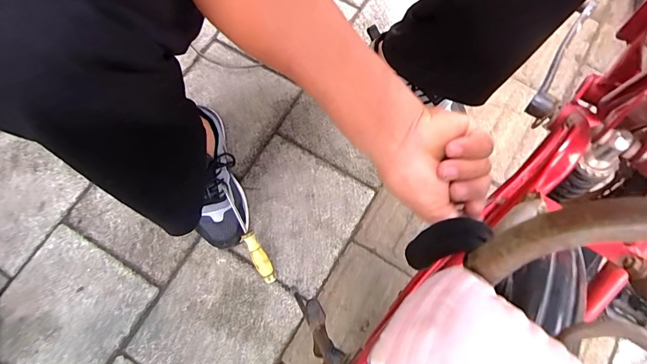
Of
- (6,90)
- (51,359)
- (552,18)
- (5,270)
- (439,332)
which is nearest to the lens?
(439,332)

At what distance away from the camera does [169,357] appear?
0.635 metres

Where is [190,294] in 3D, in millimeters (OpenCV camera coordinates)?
(-248, 210, 660)

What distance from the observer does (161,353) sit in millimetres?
637

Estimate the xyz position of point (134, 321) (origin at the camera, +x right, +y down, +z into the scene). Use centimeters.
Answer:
(-34.8, 25.8, 65.2)

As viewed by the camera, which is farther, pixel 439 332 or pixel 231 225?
pixel 231 225

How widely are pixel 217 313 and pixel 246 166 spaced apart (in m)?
0.289

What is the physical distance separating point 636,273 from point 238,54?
31.30 inches

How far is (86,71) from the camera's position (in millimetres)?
242

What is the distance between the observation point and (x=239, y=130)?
2.513 feet

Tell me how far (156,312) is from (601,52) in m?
1.097

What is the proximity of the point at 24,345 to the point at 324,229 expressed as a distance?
57.5 cm

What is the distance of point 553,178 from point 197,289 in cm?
60.9

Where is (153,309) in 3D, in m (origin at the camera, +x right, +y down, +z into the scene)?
(-0.318, 0.239, 0.663)

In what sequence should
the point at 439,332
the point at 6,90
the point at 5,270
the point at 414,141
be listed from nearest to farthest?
the point at 439,332, the point at 6,90, the point at 414,141, the point at 5,270

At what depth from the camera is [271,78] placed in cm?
79.6

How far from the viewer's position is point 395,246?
68.4cm

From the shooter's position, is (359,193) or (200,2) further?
(359,193)

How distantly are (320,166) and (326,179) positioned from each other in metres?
0.030

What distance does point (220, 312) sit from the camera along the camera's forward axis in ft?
2.142

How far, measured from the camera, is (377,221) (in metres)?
0.696

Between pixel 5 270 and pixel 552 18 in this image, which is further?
pixel 5 270

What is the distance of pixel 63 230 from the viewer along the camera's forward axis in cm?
70.3
